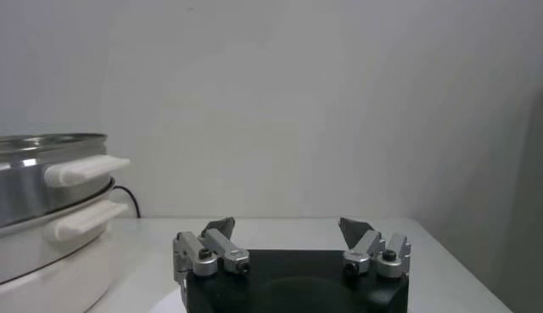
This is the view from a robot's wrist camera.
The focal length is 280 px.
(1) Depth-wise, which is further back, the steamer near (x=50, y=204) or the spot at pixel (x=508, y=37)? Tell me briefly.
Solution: The spot at pixel (x=508, y=37), I'd say.
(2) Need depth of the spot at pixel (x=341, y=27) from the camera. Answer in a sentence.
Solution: The camera is 56.2 cm from the spot at pixel (x=341, y=27).
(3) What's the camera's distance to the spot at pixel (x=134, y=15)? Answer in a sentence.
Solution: I'd say 59.5 cm.
